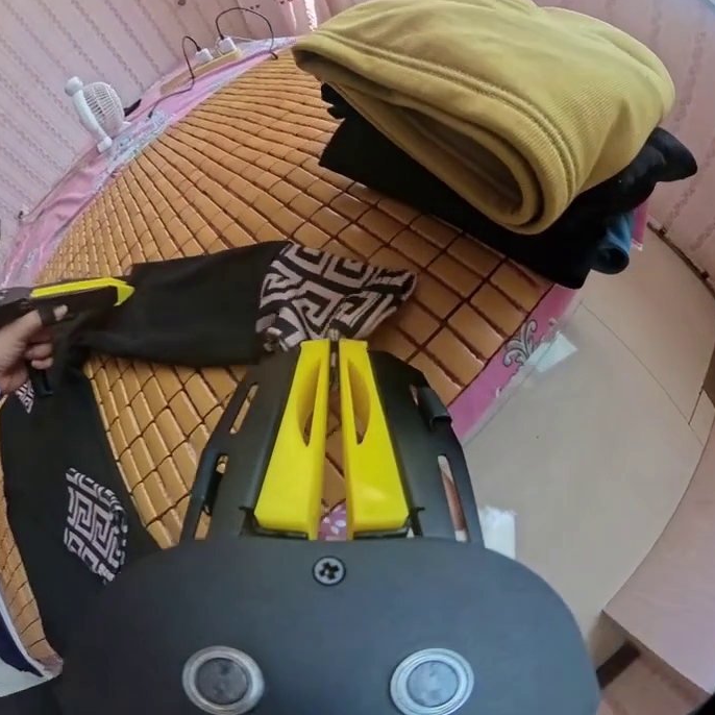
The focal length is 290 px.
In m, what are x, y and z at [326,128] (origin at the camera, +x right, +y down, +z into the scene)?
(-0.033, -0.288, 0.300)

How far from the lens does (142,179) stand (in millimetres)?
398

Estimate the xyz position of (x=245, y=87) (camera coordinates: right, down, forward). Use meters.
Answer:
(-0.226, -0.577, 0.429)

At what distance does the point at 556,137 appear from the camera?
0.079m

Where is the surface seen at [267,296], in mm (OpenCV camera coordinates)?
(-72, -49, 222)

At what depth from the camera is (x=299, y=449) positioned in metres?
0.074

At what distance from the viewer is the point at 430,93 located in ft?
0.316

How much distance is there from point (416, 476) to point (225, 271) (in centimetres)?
25.9

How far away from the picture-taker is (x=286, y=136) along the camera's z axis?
31.5 centimetres

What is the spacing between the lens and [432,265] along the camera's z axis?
0.215 m

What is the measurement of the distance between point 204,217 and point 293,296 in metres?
0.197

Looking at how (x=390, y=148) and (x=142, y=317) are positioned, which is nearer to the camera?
(x=390, y=148)

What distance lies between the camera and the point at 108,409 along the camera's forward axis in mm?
250

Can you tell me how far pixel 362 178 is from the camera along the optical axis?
0.227 meters

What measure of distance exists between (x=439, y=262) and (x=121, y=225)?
0.509m

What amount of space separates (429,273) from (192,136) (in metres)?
0.548

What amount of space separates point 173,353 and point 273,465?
0.229 m

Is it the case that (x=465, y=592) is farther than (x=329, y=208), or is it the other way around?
(x=329, y=208)

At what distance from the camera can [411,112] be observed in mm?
134

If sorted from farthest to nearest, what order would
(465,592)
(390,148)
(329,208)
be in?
(329,208) → (390,148) → (465,592)

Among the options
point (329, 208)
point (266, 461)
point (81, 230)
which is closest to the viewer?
point (266, 461)

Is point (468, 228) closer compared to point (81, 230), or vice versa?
point (468, 228)

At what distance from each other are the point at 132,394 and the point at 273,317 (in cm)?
18.5
